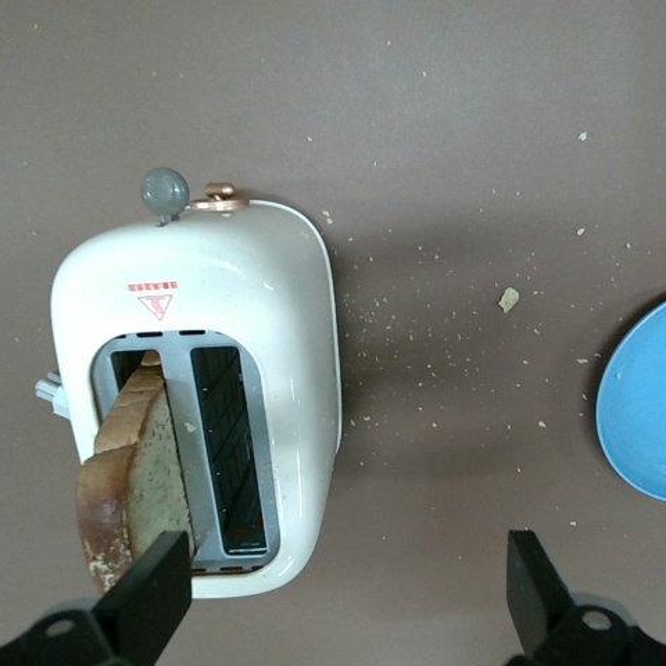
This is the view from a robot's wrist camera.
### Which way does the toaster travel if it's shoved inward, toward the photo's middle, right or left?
right

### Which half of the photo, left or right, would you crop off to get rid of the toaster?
left

